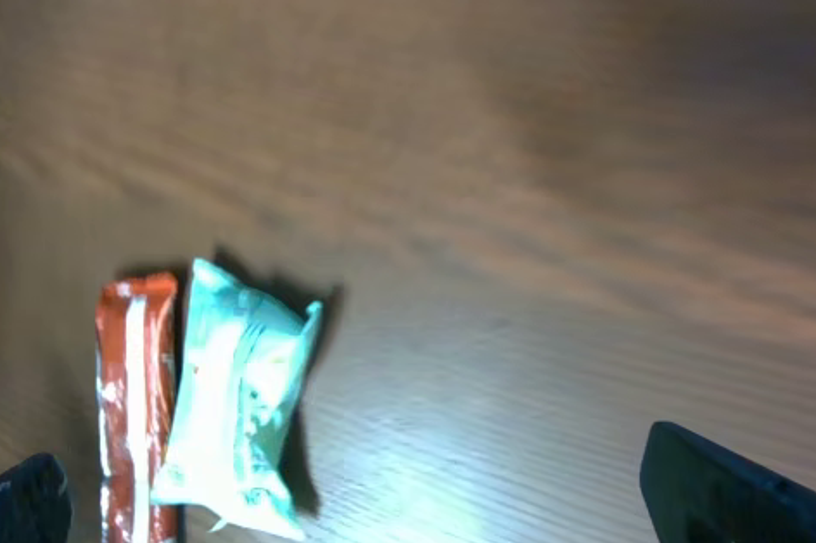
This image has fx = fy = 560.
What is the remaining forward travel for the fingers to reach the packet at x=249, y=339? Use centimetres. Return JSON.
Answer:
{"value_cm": 14.5}
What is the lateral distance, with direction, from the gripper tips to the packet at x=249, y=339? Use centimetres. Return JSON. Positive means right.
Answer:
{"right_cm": -4.0}
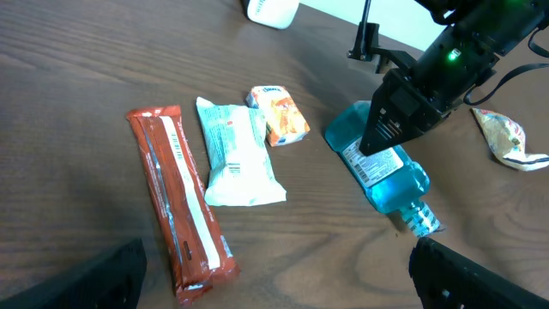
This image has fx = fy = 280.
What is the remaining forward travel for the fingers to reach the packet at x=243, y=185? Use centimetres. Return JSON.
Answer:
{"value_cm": 14.1}
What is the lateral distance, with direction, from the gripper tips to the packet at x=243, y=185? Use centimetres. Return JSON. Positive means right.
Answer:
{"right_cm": -2.9}
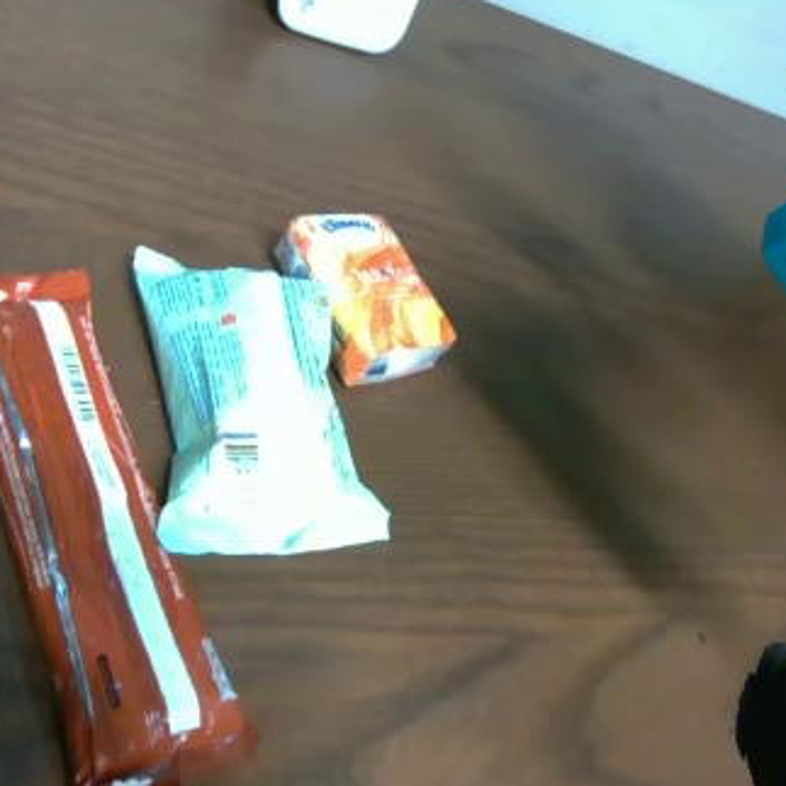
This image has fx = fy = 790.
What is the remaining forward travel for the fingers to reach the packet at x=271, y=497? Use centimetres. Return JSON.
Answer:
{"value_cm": 14.1}
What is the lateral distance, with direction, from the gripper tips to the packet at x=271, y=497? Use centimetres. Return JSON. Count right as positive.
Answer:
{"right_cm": -2.7}
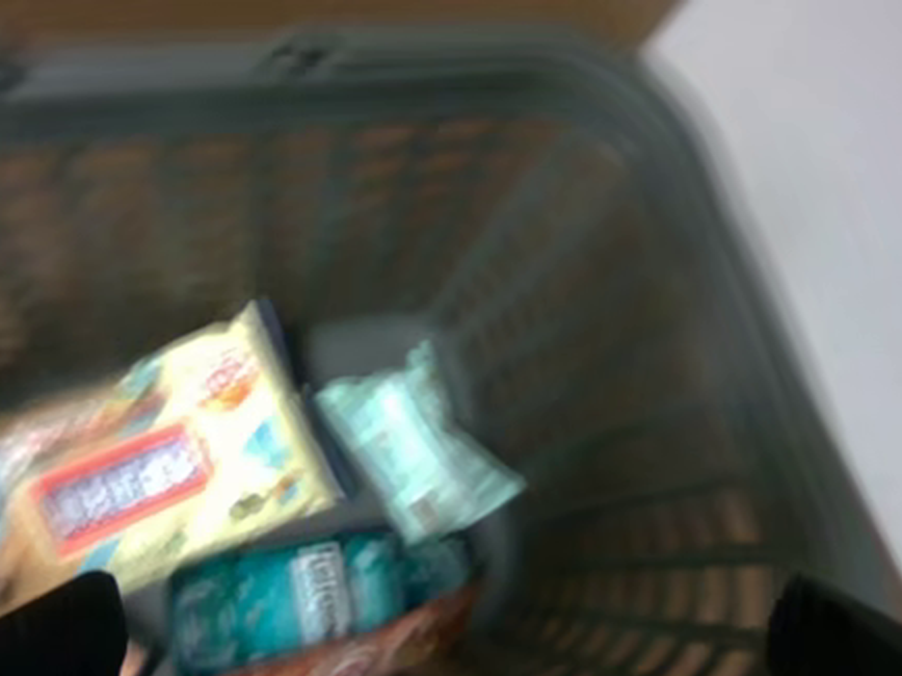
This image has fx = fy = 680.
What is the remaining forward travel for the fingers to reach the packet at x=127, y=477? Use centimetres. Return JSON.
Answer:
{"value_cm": 23.8}
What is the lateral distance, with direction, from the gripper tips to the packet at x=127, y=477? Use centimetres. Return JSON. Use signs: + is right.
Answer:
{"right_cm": -17.4}
